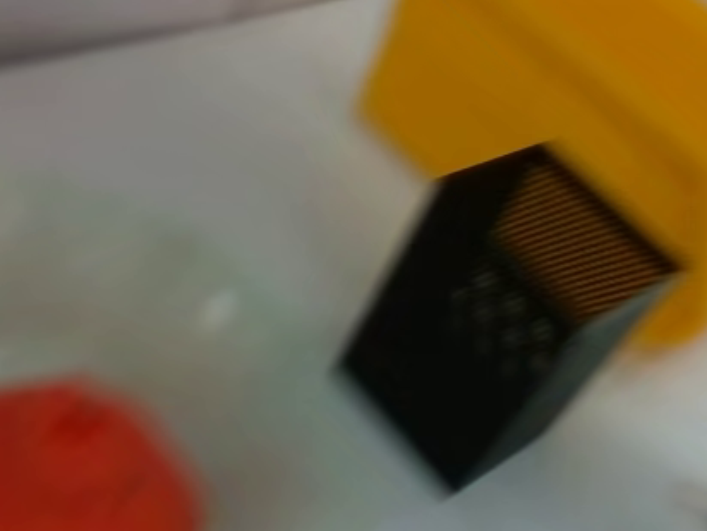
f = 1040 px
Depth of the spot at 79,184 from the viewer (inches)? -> It's 17 inches away.
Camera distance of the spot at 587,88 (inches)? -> The depth is 17 inches.
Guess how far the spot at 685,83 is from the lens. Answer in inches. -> I'd estimate 21 inches.
